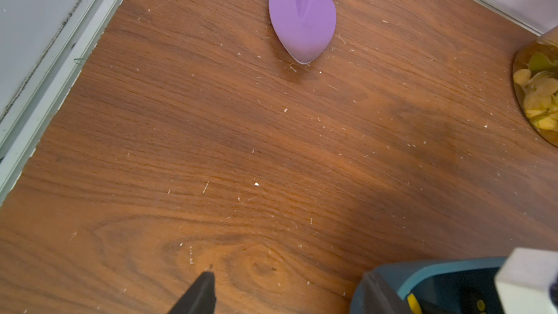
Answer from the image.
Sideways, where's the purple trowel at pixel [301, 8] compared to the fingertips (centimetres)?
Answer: 1.6 cm to the right to line up with the purple trowel at pixel [301, 8].
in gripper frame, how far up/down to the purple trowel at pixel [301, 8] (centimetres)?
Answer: In the gripper's frame, the vertical correction needed to align with the purple trowel at pixel [301, 8] is 8.9 cm up.
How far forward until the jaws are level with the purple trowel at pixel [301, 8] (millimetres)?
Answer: Approximately 224 mm.
